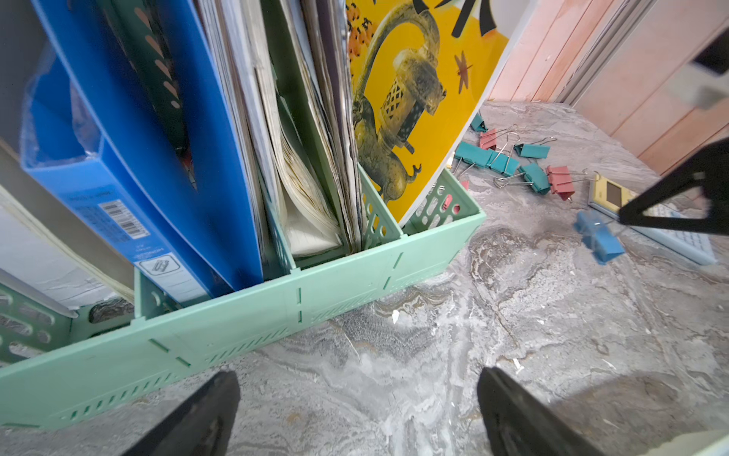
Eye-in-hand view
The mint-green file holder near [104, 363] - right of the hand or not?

No

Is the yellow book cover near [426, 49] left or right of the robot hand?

Right

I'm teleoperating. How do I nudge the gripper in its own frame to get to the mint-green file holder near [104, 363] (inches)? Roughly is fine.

5 inches left, 1 inch down and 1 inch forward

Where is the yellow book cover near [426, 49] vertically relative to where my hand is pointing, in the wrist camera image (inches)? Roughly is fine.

5 inches up

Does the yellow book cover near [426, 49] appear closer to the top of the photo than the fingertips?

Yes

